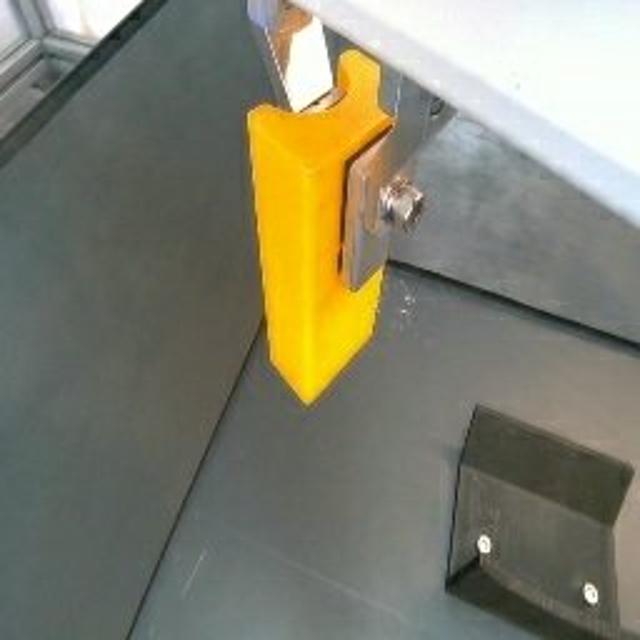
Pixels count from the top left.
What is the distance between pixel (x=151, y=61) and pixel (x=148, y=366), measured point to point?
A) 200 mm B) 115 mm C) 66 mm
A)

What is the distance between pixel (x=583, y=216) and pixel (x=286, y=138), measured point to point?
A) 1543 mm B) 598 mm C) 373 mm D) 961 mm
C)

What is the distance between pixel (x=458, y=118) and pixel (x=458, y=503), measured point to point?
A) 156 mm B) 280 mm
B)

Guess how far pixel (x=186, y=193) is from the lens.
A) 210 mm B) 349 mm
B)

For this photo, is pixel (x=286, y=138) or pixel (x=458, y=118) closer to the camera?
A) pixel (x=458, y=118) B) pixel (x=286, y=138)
B)

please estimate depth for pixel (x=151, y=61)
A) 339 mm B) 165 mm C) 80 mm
A)

